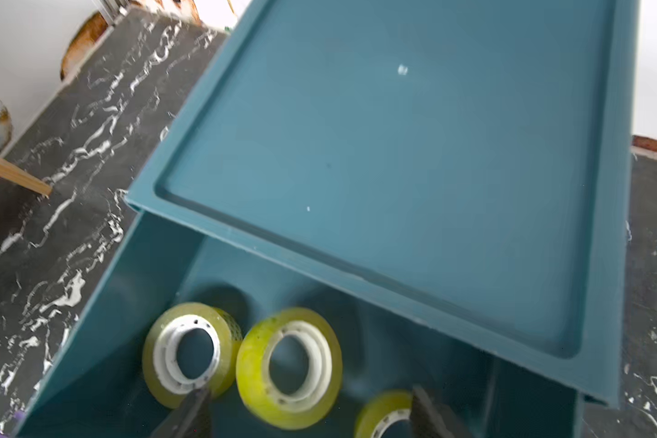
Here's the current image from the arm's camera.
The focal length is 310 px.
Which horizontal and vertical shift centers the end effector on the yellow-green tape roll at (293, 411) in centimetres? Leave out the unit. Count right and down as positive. -0.9, 4.1
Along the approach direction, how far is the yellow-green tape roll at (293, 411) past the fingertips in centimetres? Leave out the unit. 2.5
